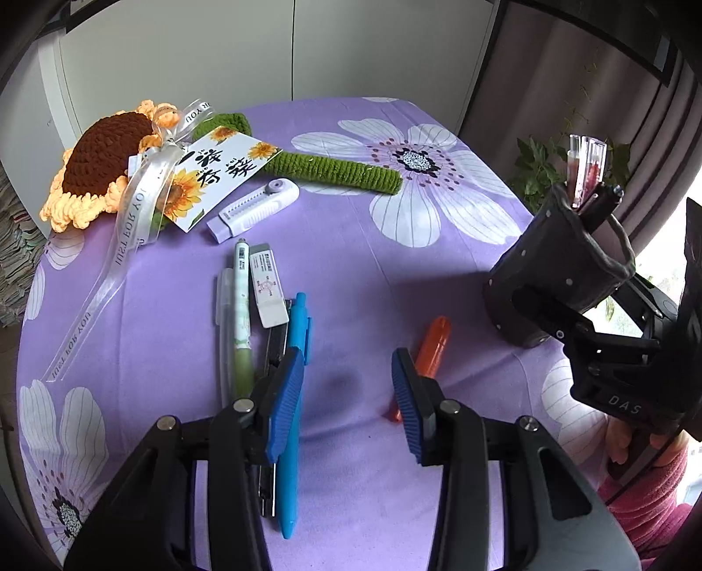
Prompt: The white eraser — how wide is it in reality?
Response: ~0.016 m

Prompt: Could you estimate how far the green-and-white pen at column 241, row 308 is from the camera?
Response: ~0.145 m

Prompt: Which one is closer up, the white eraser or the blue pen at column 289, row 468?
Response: the blue pen

